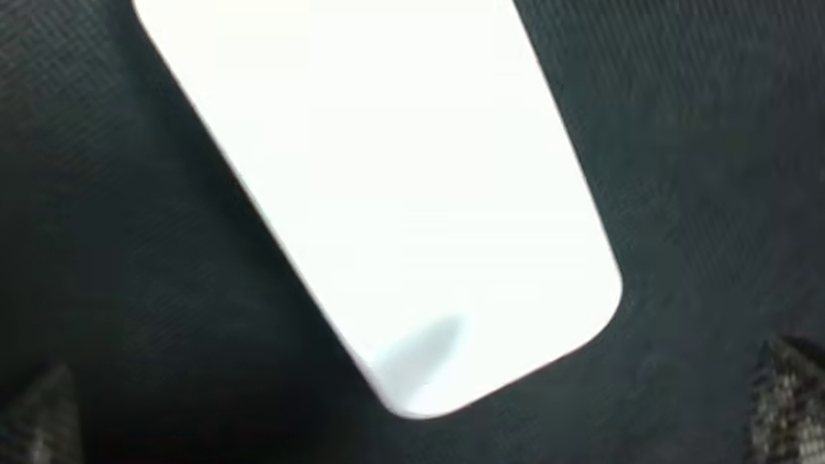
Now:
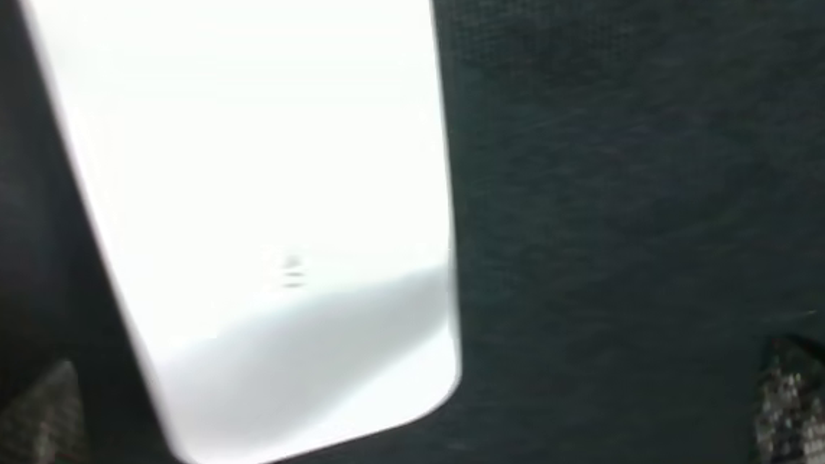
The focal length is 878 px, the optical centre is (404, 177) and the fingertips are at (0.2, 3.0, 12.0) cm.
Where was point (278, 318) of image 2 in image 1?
[452, 279]
